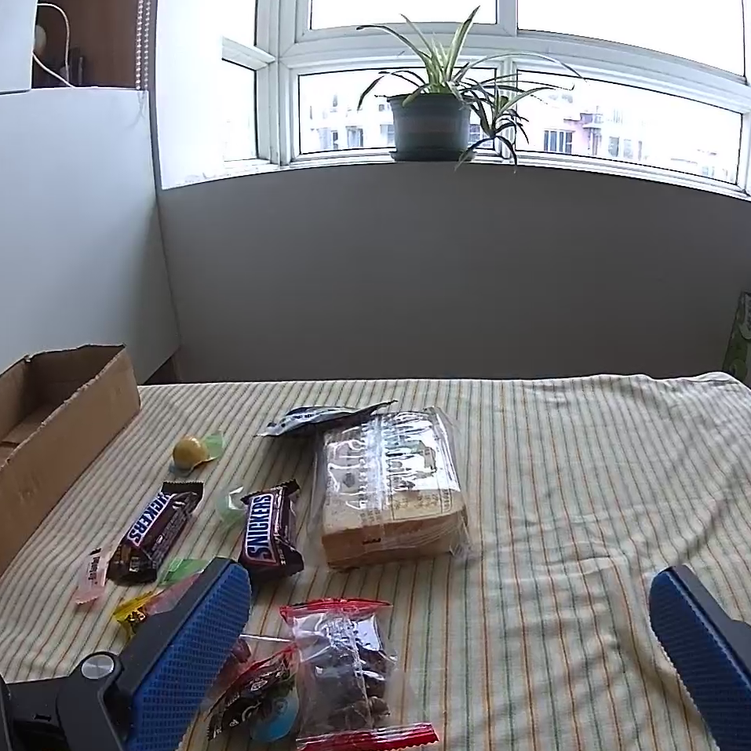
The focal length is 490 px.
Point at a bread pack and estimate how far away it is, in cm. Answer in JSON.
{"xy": [393, 500], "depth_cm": 24.6}
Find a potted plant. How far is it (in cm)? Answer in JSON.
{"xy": [432, 117], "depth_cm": 66.1}
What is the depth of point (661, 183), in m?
0.70
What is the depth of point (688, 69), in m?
1.11
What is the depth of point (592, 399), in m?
0.41
